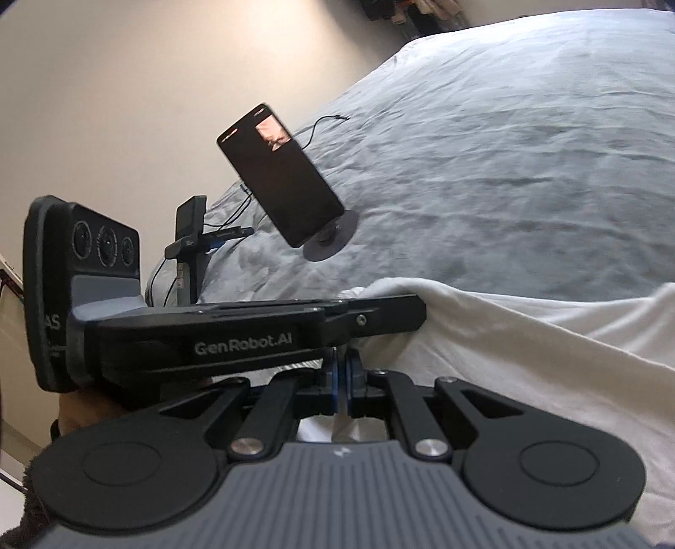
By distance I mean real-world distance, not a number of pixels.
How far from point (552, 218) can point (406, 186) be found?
19.4 centimetres

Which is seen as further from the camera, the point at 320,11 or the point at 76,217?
the point at 320,11

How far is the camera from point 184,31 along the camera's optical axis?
1.185 meters

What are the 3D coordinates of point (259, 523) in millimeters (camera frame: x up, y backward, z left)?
(-37, -36, 12)

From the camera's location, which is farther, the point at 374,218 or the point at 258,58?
the point at 258,58

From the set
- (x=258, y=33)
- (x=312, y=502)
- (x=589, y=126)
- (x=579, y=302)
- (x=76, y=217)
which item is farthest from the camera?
(x=258, y=33)

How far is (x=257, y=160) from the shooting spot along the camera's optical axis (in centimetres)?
33.1

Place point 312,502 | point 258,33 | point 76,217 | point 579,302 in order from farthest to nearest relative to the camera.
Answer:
1. point 258,33
2. point 579,302
3. point 76,217
4. point 312,502

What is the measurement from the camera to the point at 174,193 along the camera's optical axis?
142.0 centimetres

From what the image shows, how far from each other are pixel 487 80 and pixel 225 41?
162.7cm

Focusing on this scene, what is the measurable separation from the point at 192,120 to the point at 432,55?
1.218m

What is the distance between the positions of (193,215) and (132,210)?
1105 mm

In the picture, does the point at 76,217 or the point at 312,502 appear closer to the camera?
the point at 312,502

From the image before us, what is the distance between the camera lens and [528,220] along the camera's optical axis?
8.82 inches

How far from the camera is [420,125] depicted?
478 millimetres

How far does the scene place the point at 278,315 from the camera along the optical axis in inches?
4.09

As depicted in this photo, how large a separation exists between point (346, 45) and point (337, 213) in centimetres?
219.1

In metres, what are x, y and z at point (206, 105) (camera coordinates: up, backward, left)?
(0.942, -1.407, 0.723)

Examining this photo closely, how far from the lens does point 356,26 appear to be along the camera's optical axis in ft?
5.978

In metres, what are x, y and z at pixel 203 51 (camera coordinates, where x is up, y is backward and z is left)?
(1.279, -1.297, 0.765)

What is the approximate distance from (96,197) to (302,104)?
1322mm

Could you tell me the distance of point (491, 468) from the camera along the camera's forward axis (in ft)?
0.150

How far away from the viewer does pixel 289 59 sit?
1.616 meters
